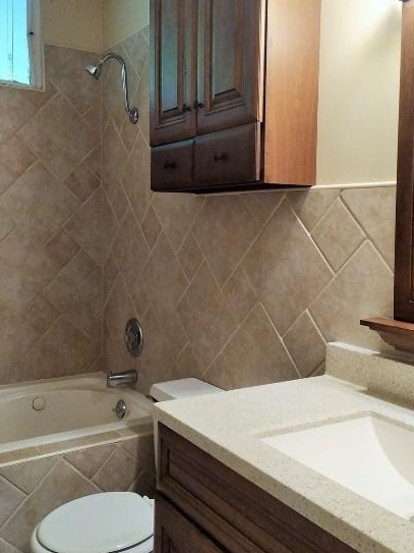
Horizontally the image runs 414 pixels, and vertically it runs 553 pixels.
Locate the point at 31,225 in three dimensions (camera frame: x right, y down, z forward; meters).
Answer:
(-0.92, -0.27, 2.84)

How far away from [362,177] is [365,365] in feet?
1.63

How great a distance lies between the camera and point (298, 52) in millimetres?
1552

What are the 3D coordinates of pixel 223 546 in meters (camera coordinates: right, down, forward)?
(0.03, 0.53, 1.09)

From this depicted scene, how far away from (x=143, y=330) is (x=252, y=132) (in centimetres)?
138

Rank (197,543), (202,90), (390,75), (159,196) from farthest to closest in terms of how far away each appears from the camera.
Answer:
(159,196) → (202,90) → (390,75) → (197,543)

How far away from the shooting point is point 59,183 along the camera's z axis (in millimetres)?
2917

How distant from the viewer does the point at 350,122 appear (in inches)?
59.9

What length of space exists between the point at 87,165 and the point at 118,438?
153cm

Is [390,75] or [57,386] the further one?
[57,386]

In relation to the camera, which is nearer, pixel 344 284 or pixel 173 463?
pixel 173 463

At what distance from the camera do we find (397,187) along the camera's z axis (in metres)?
1.36

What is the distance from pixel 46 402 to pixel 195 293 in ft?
3.80

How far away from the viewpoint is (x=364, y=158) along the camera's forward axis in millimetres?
1484

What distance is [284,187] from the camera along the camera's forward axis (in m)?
1.70

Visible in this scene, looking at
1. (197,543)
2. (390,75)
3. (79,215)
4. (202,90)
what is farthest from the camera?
(79,215)

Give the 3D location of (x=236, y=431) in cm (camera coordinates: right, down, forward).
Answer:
(6, 31, 112)

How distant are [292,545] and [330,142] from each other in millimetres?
1082

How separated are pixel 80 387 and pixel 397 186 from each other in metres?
2.10

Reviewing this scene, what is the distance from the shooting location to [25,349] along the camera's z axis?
2.88 m

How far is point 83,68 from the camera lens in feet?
9.63

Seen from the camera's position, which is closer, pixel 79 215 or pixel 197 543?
pixel 197 543

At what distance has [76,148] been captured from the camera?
9.68 feet
